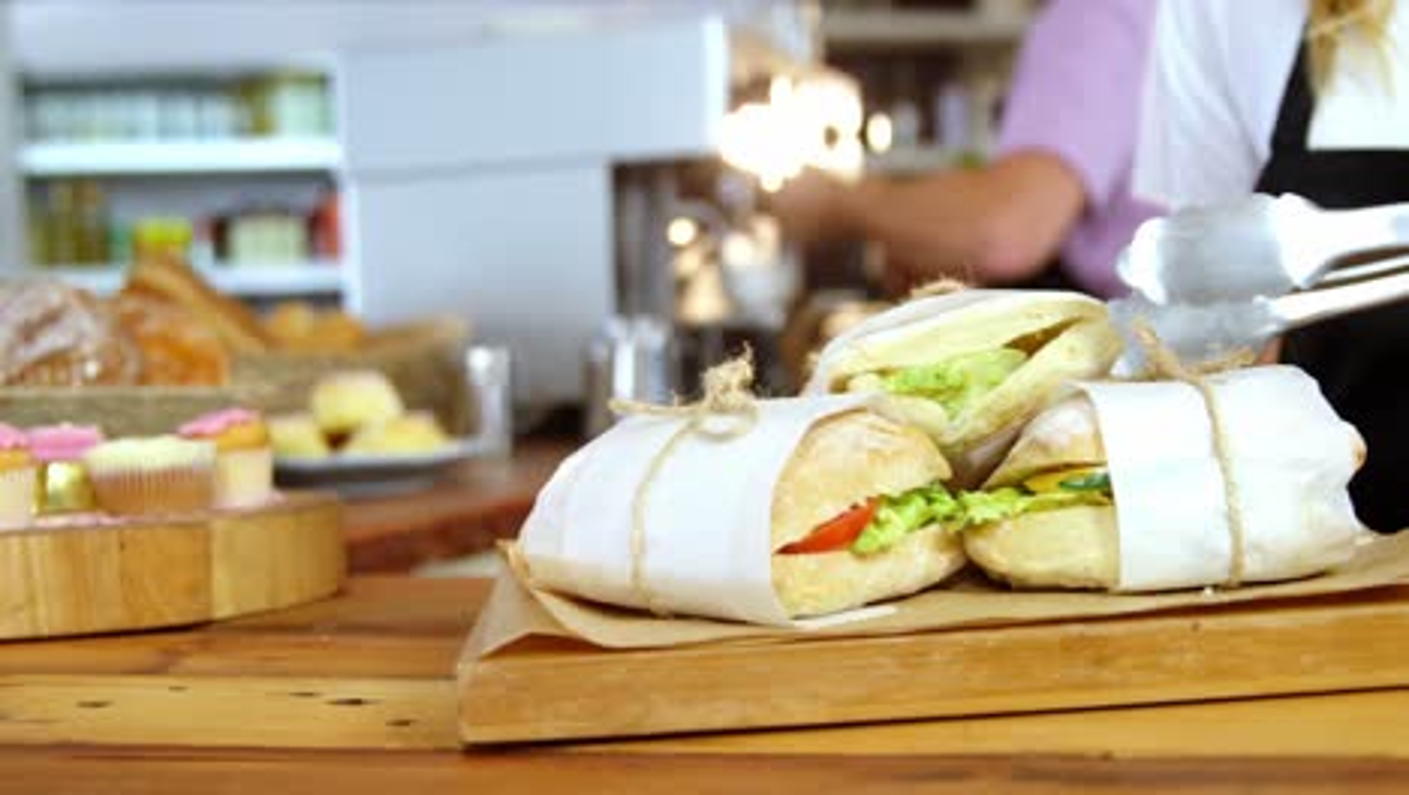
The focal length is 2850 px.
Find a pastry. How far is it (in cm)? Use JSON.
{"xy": [197, 302], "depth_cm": 228.7}
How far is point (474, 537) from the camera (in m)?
1.940
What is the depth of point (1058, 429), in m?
0.963
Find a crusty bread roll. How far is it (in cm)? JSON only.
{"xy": [1097, 525], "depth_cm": 95.5}
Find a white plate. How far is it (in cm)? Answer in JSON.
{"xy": [374, 471], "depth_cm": 211.1}
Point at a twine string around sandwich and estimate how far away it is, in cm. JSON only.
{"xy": [699, 420], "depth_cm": 97.0}
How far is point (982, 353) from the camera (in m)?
1.027
